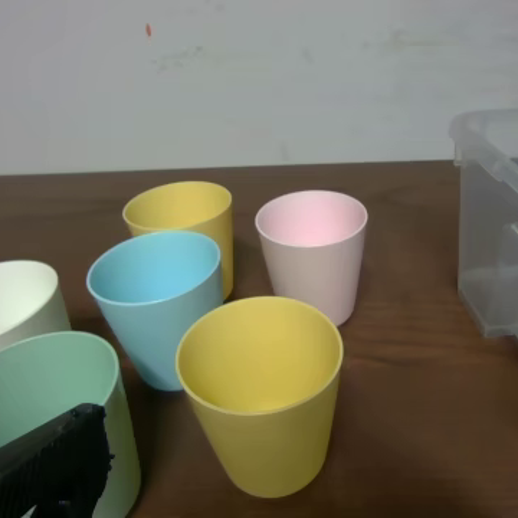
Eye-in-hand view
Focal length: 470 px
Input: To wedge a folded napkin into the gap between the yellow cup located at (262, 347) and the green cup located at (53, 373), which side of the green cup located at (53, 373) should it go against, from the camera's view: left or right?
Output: right
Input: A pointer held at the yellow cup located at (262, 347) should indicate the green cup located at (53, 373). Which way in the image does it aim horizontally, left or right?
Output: left
